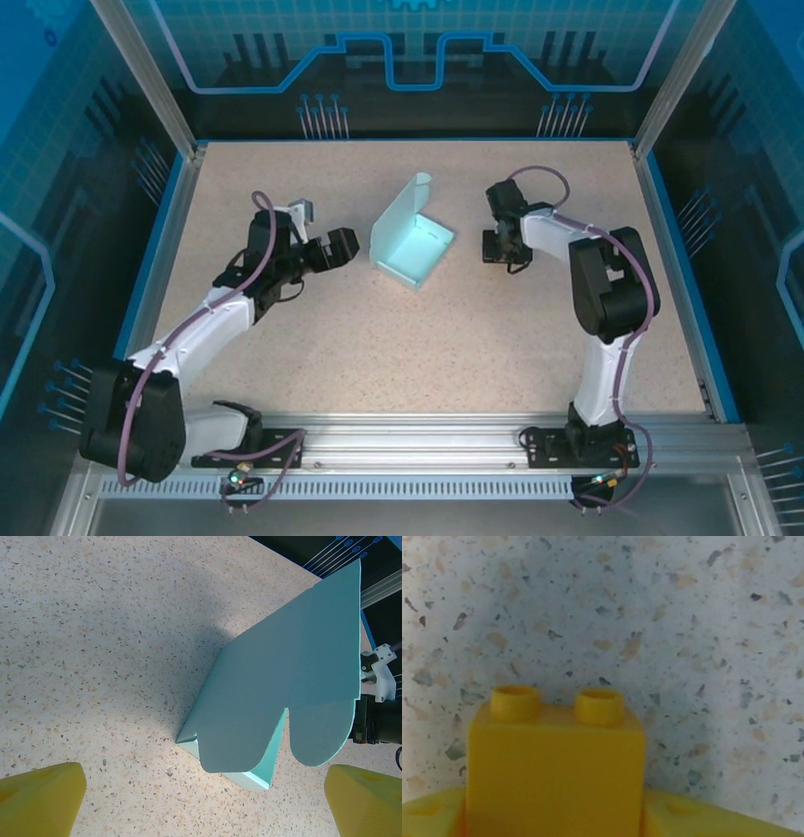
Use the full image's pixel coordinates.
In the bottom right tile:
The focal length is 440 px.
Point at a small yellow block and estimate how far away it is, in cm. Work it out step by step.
Pixel: (555, 764)
Edges: (466, 796), (642, 802)
Apparent size = √((642 − 466)² + (802 − 796)²) = 176 px
True size ≈ 3.1 cm
Distance = focal length × true size / apparent size = 440 × 3.1 / 176 = 7.8 cm
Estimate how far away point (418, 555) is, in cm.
8.9
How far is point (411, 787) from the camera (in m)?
0.095
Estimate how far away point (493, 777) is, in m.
0.078
